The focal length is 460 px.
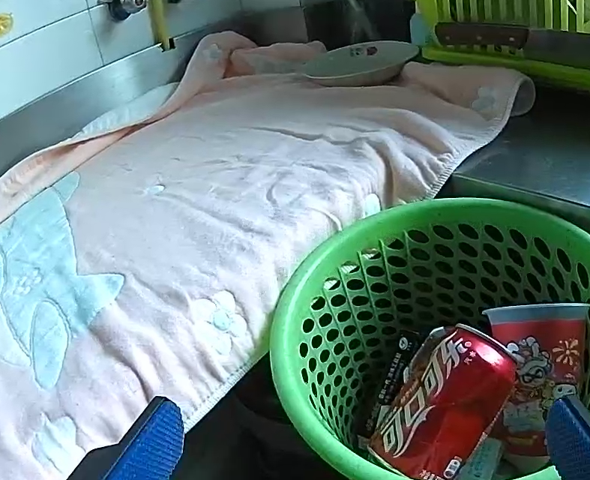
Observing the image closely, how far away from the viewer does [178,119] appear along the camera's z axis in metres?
0.682

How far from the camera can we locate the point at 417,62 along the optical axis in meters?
0.612

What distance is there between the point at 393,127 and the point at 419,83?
137 millimetres

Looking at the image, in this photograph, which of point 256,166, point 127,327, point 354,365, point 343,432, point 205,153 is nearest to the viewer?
point 127,327

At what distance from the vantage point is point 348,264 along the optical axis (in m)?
0.388

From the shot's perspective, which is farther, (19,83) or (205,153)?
(19,83)

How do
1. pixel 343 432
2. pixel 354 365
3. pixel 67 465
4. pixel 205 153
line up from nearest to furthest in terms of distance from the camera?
pixel 67 465 < pixel 343 432 < pixel 354 365 < pixel 205 153

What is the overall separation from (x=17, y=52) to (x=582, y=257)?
30.68 inches

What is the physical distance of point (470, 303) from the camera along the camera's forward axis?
0.434m

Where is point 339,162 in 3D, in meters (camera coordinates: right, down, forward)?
(0.042, -0.074, 0.437)

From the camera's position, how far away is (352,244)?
0.384m

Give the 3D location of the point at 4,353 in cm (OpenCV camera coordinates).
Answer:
(-24.0, 8.5, 31.3)

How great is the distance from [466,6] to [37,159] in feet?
2.062

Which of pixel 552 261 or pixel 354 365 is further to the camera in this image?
pixel 354 365

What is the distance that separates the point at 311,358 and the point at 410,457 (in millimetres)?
113

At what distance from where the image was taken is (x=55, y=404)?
25.6cm

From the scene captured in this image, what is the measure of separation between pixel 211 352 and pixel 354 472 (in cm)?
12.5

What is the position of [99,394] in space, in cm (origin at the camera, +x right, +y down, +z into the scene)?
(-12.5, 9.3, 25.8)

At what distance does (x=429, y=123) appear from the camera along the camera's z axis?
0.452 metres

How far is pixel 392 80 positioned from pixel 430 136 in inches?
9.24

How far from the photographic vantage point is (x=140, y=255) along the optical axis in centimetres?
38.1

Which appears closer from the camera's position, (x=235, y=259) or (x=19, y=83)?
(x=235, y=259)

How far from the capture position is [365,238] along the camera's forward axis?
387 millimetres
